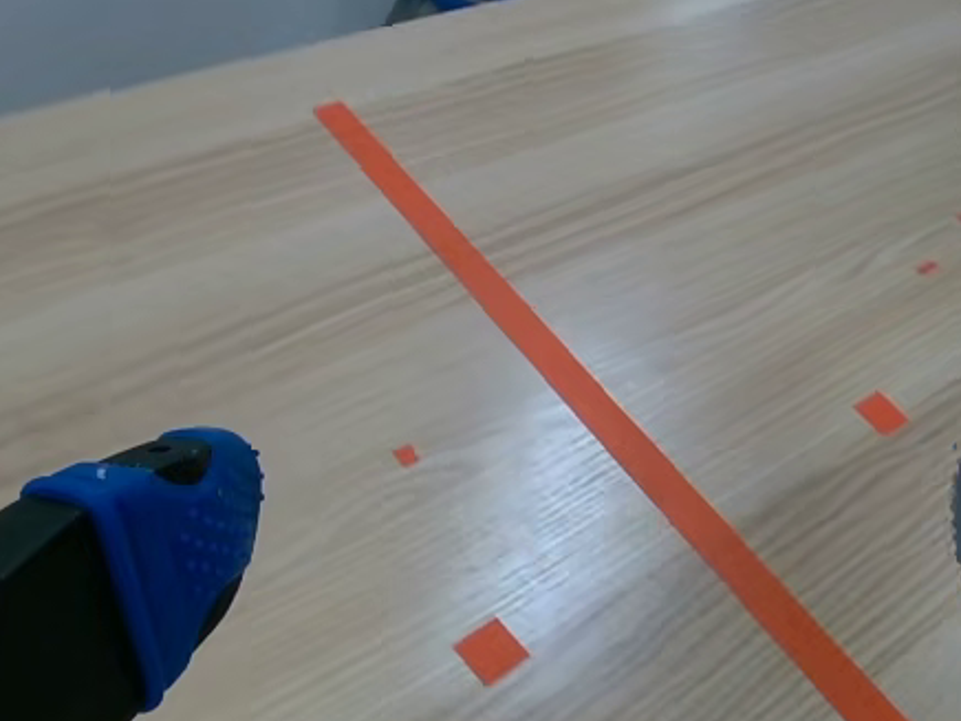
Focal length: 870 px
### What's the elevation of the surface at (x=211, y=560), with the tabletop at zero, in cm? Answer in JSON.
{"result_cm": 19.8}

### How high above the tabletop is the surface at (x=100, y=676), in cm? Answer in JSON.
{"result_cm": 20.4}

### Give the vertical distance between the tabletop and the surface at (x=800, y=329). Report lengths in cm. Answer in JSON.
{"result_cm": 0.0}

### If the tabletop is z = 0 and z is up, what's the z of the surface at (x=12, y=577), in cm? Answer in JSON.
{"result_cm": 22.2}

